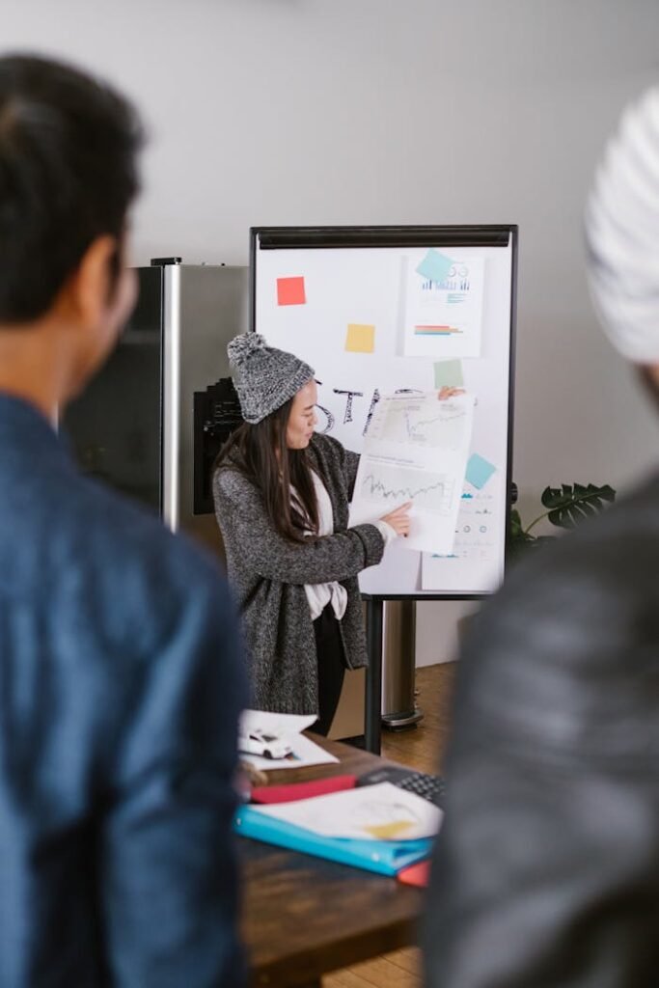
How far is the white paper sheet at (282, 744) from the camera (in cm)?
205.1
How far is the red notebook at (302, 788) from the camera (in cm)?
181.4
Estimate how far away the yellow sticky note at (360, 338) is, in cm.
378.1
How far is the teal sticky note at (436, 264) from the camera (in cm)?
374.4
